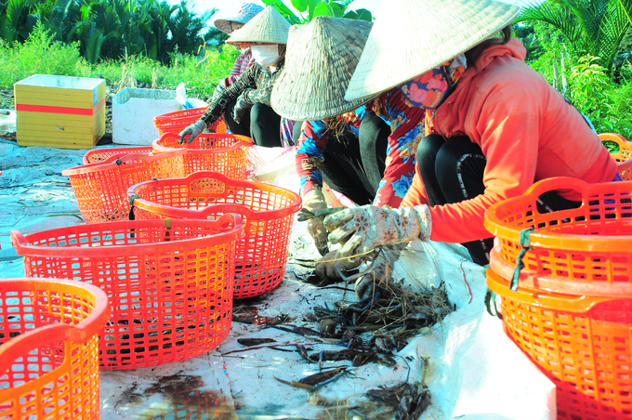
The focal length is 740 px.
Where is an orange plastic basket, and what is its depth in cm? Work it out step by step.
Pixel: (147, 282)
Edge pixels: (13, 243), (230, 305)
Size in the image = √((230 − 13)² + (305 − 243)²) = 226 px
Physical size ≈ 53.2 cm
Depth = focal length × physical size ÷ size in the image = 740 × 53.2 ÷ 226 = 174.2 cm
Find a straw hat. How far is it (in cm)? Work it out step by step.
Pixel: (320, 68)
Edge pixels: (292, 118), (347, 19)
Size in the image = √((347 − 292)² + (118 − 19)²) = 113 px
Physical size ≈ 31.9 cm
Depth = focal length × physical size ÷ size in the image = 740 × 31.9 ÷ 113 = 208.9 cm
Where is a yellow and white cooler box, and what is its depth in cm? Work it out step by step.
Pixel: (59, 111)
Edge pixels: (16, 110), (104, 112)
Size in the image = √((104 − 16)² + (112 − 110)²) = 88 px
Physical size ≈ 51.1 cm
Depth = focal length × physical size ÷ size in the image = 740 × 51.1 ÷ 88 = 429.7 cm
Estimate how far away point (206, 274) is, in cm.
176.4
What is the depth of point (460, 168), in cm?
193.2
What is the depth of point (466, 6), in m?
1.781
